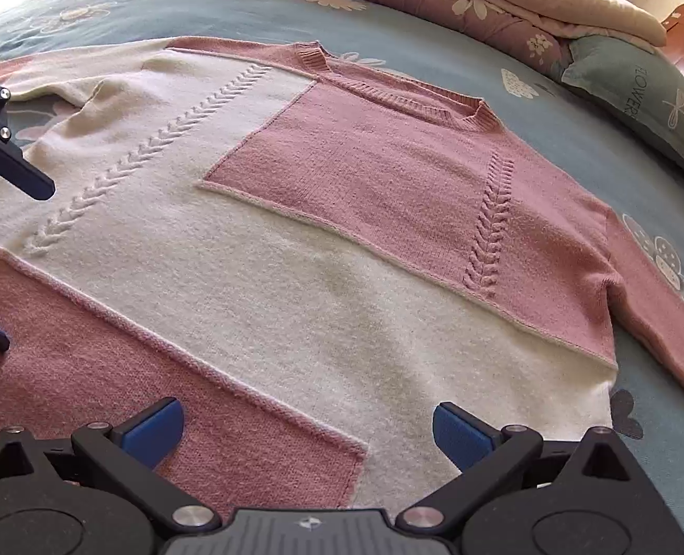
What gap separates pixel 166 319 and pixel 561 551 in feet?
0.553

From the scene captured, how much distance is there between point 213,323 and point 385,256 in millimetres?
98

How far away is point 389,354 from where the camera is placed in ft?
0.582

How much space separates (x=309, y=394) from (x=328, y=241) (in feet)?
0.283

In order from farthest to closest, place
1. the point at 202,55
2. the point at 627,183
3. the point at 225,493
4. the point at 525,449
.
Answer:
the point at 627,183, the point at 202,55, the point at 225,493, the point at 525,449

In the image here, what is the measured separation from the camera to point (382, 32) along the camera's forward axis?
0.530 m

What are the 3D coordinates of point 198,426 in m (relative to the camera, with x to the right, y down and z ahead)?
(-0.057, 0.059, 0.140)

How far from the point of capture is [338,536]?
0.048 meters

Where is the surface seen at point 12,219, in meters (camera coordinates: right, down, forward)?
(-0.201, -0.043, 0.176)

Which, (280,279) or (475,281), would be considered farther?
(475,281)

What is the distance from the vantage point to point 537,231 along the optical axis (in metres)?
0.256

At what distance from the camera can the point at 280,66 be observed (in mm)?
353

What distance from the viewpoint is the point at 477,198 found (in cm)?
26.8

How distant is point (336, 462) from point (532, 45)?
88.9cm

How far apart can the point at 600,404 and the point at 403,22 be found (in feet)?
2.337

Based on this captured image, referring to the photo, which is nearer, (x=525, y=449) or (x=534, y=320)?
(x=525, y=449)

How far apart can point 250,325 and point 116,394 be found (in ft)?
0.222

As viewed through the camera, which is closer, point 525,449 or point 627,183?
point 525,449

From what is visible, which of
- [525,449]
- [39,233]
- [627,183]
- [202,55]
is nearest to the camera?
[525,449]

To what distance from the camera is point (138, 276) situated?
0.173 metres

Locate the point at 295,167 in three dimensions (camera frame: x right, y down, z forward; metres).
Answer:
(-0.029, -0.071, 0.244)

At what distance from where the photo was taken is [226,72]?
331 millimetres

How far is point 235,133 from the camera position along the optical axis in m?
0.260
